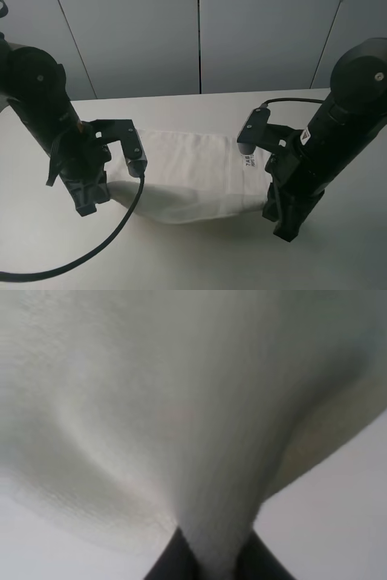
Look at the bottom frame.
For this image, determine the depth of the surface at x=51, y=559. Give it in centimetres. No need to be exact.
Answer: 23 cm
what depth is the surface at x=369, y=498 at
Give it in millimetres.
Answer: 224 mm
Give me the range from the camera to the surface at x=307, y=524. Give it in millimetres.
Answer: 231 mm
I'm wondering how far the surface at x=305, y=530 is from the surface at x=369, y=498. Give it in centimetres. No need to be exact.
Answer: 4 cm
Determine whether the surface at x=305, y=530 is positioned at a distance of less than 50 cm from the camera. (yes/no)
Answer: yes
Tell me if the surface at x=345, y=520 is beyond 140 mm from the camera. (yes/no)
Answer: yes
